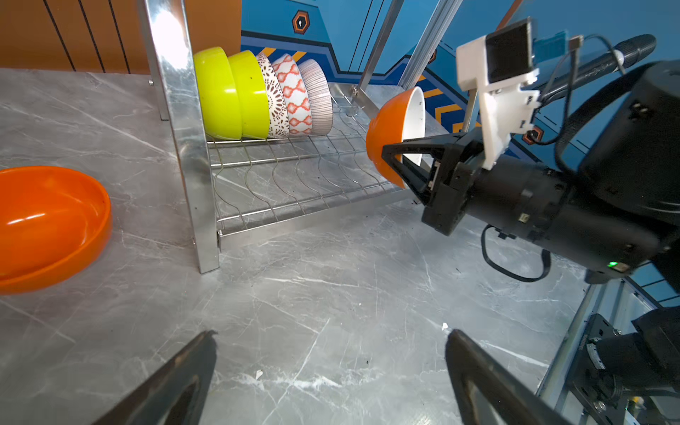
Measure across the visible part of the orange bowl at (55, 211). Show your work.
Actual span ≈ 10.5 cm
Edge pixels: (55, 167), (55, 283)
Span in the image = 283 − 167 = 116 px
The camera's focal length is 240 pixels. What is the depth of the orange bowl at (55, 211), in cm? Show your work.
Depth = focal length × actual span / span in the image = 240 × 10.5 / 116 = 21.7 cm
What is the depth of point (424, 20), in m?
0.72
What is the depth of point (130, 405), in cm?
5.9
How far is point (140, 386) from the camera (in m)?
0.06
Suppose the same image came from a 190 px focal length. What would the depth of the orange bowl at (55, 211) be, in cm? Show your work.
Depth = focal length × actual span / span in the image = 190 × 10.5 / 116 = 17.2 cm
